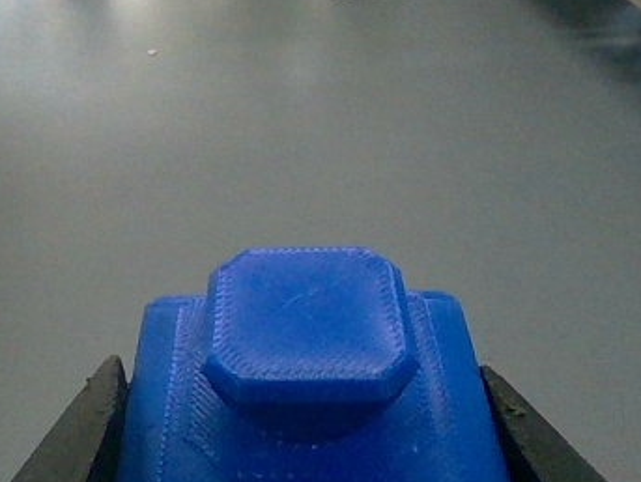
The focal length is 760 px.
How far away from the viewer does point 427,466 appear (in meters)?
0.076

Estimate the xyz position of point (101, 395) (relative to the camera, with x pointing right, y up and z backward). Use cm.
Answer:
(-2.1, -1.5, -7.1)

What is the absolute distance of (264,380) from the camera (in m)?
0.070

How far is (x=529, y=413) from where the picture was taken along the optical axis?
0.080 meters

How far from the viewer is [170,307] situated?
0.092 metres

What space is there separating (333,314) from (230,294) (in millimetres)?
11

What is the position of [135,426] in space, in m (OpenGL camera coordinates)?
(-0.019, -0.019, -0.077)

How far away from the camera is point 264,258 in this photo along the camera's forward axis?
0.084 m

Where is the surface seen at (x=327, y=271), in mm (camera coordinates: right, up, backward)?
(1, -3, -82)

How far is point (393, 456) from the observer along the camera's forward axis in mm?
76

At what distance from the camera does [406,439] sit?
7.8 centimetres

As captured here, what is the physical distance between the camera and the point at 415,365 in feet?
0.243

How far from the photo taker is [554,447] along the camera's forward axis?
0.076m
